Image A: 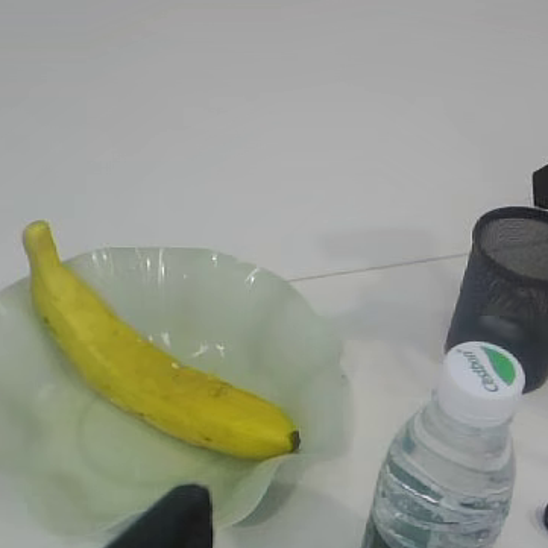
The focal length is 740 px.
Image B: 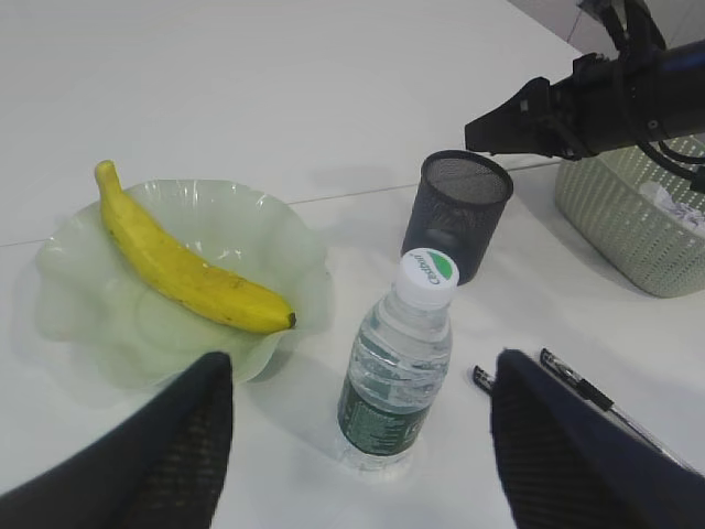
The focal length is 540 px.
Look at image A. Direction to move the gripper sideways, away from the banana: right.
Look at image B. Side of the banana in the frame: left.
